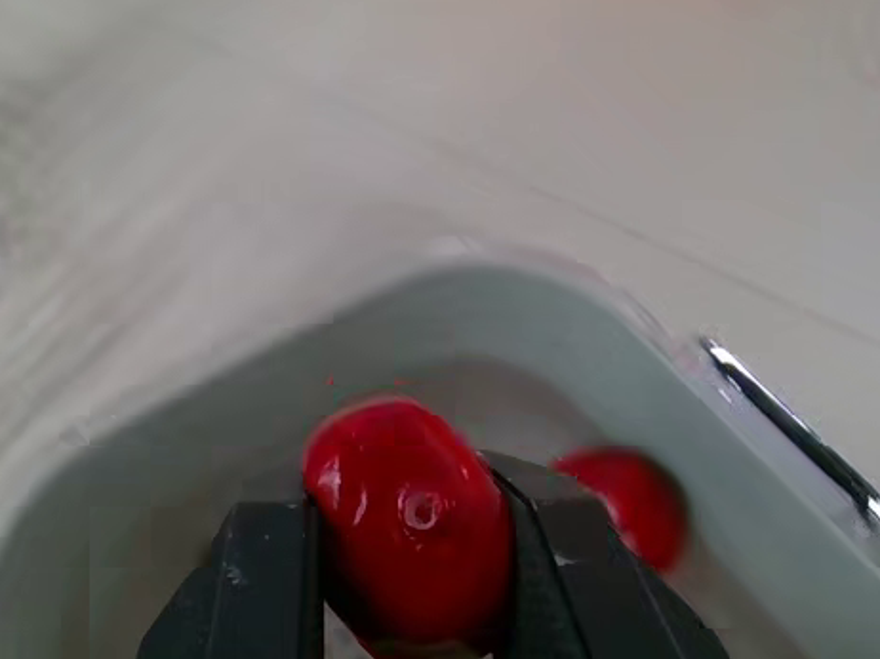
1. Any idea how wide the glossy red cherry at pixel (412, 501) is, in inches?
0.7 in
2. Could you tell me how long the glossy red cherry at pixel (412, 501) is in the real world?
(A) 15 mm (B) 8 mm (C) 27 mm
(C) 27 mm
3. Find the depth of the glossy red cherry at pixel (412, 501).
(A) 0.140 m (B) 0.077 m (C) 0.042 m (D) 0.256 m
(B) 0.077 m
